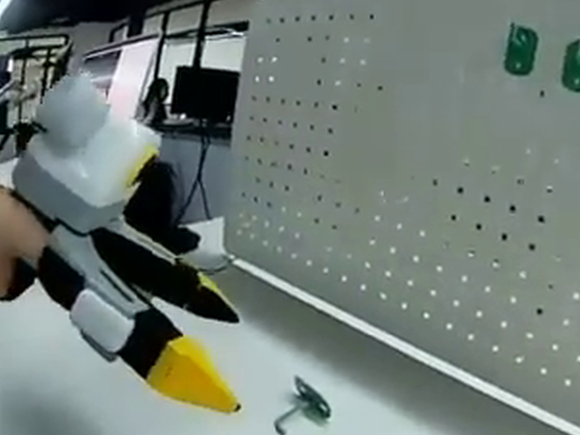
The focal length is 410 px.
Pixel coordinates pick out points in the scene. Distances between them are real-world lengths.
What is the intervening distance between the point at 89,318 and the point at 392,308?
0.311m

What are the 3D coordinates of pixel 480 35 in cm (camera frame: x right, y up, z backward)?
(15.4, 17.0, -30.6)

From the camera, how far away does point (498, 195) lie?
0.314 m

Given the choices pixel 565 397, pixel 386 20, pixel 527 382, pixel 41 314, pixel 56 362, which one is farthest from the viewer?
pixel 41 314

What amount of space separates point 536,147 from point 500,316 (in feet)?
0.508

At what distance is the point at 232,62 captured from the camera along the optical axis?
4.713m

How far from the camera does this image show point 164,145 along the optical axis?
106.63 inches

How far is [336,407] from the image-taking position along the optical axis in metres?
0.308

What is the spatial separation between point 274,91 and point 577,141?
1.104ft

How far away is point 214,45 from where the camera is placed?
488.6cm

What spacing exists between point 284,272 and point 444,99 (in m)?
0.282

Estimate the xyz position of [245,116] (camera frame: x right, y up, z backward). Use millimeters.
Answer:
(-60, 134, -523)

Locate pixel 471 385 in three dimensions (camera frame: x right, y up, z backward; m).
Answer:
(0.175, -0.160, -0.341)

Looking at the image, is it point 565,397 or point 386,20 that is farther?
point 386,20

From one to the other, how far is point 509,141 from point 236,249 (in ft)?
1.266

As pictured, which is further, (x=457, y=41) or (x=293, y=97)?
(x=293, y=97)

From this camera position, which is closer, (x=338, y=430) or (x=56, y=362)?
(x=338, y=430)

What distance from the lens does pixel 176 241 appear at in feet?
1.995

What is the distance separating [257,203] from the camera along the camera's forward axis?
524 mm

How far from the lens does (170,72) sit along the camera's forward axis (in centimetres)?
529.6

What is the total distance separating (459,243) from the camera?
343 millimetres

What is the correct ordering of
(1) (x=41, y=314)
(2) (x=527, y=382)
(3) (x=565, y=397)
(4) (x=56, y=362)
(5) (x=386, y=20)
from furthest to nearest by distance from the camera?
(1) (x=41, y=314) → (5) (x=386, y=20) → (4) (x=56, y=362) → (2) (x=527, y=382) → (3) (x=565, y=397)

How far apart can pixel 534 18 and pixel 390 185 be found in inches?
8.37
